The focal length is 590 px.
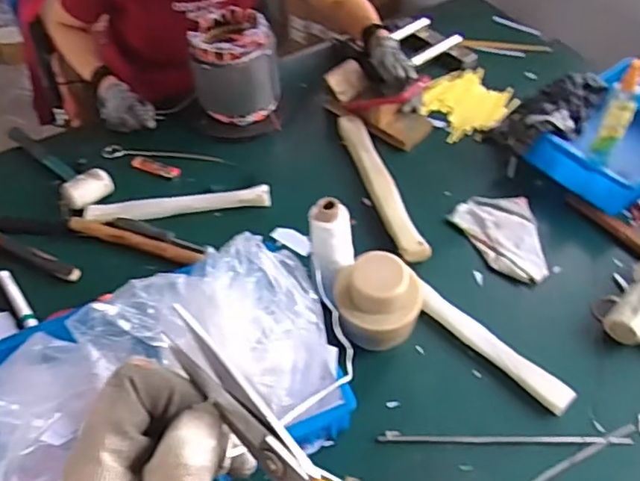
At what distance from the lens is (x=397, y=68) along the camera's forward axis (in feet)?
3.53

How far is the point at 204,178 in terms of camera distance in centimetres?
106.1

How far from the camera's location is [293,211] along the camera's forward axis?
1.00 meters

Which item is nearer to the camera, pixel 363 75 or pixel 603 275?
pixel 603 275

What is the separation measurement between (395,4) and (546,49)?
1.50 m

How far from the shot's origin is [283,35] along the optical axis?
2.67 metres

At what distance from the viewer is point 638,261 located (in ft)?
2.89

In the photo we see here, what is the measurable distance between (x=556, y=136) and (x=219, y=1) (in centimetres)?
70.6

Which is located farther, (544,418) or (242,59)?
(242,59)

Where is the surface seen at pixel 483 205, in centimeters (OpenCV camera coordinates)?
(27.0, -5.7, 96.4)

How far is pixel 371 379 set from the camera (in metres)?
0.76

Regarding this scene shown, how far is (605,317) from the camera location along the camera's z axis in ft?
2.68

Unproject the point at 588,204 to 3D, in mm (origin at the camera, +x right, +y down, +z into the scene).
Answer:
(440, -59, 960)

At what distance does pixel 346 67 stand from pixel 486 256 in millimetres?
477

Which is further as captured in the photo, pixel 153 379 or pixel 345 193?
pixel 345 193

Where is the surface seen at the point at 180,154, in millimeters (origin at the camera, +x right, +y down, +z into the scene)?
(-266, -164, 1117)

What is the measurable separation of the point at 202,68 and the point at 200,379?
0.88 meters

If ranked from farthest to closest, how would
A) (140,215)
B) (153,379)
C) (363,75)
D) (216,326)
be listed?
(363,75), (140,215), (216,326), (153,379)

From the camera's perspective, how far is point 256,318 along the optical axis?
73.7 centimetres

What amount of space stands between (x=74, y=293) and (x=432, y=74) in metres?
0.80

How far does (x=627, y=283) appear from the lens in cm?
86.6

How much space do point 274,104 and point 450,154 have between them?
1.125 ft

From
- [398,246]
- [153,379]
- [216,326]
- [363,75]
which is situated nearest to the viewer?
[153,379]
